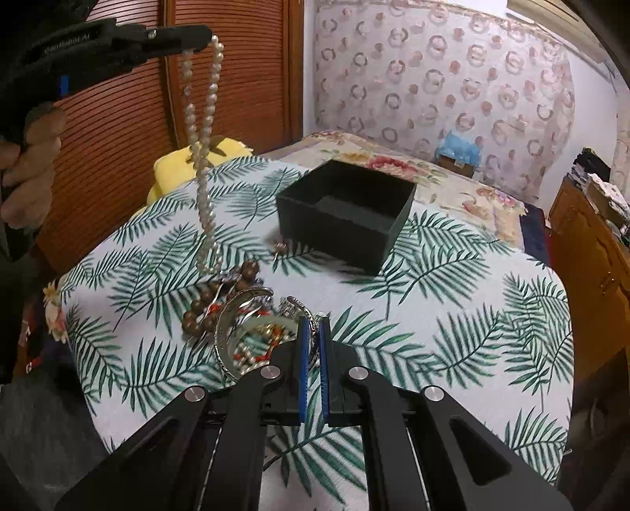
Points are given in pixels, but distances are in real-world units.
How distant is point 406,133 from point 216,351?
2165mm

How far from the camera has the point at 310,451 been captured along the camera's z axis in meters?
0.13

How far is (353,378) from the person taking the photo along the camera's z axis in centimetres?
7.6

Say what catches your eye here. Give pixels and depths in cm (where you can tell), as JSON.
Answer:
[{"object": "small earring", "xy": [280, 247], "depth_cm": 26.5}, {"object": "open black box", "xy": [347, 212]}, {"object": "palm-leaf cloth", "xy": [452, 314], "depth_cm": 21.1}, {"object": "silver bangle", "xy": [224, 334]}, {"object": "pearl necklace", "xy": [205, 196]}, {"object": "wooden bead bracelet", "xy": [221, 298]}]

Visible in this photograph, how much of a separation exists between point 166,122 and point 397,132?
179.9 cm

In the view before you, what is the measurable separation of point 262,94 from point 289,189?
1.12 m

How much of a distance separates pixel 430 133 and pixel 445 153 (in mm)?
246

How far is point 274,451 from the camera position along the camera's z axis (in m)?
0.13

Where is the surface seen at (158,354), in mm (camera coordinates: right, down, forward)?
(-144, 83, 181)

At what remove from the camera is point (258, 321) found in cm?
19.7

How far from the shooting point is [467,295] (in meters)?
0.23

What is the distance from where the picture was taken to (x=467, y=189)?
3.359 feet

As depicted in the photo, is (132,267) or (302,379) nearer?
(302,379)

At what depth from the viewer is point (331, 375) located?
0.08 metres

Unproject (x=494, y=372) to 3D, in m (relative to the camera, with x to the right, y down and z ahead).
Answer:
(0.168, 0.101, 0.162)

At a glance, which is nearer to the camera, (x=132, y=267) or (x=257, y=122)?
(x=132, y=267)

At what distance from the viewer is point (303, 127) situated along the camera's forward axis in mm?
2155

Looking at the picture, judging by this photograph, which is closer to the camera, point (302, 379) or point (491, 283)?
point (302, 379)
